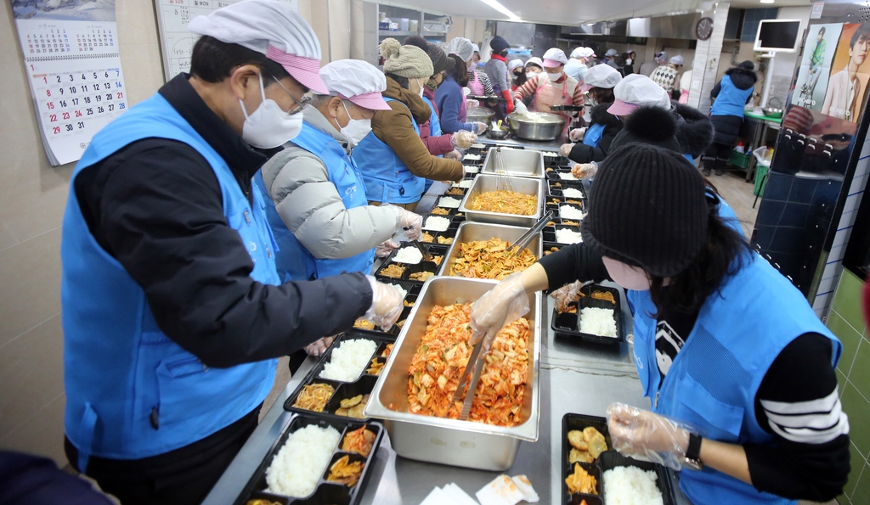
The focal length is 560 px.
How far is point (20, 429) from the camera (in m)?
1.801
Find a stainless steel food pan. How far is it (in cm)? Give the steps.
Location: (452, 430)
Opposite edges: (443, 277), (458, 465)
Span in pixels = sqrt((458 - 443)^2 + (465 - 277)^2) = 189 px
Physical span: about 38.4 cm
Depth = focal length * physical span / span in pixels = 560 * 38.4 / 189 = 113.8 cm
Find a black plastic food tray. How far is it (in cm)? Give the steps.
Location: (339, 385)
Opposite edges: (298, 412), (393, 336)
Span in pixels = sqrt((393 - 298)^2 + (412 - 336)^2) = 122 px
Physical span: about 28.6 cm
Depth = focal length * physical span / span in pixels = 560 * 28.6 / 122 = 131.3 cm
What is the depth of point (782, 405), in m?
0.902
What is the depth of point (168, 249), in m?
0.840
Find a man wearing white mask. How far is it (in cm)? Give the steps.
Location: (330, 183)
Opposite edges: (319, 277), (347, 60)
Span in pixels = sqrt((347 - 319)^2 + (277 - 60)^2) = 219 px
Physical span: about 63.9 cm
Depth = focal length * physical span / span in pixels = 560 * 63.9 / 219 = 163.4 cm
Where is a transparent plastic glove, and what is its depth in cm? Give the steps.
Location: (648, 435)
Opposite edges: (607, 418), (685, 452)
Span in pixels = sqrt((685 - 607)^2 + (452 - 418)^2) = 85 px
Physical span: about 15.8 cm
Depth = focal length * physical span / span in pixels = 560 * 15.8 / 85 = 104.1 cm
